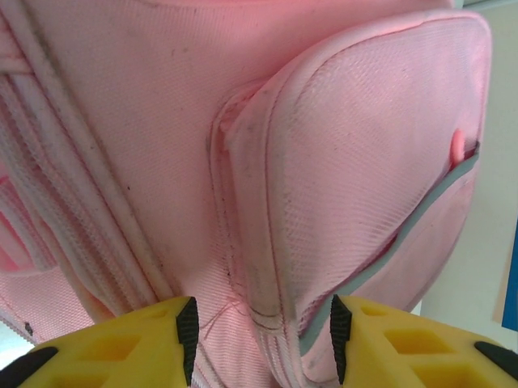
From the end effector fingertips to the backpack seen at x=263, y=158 it is 2 inches.
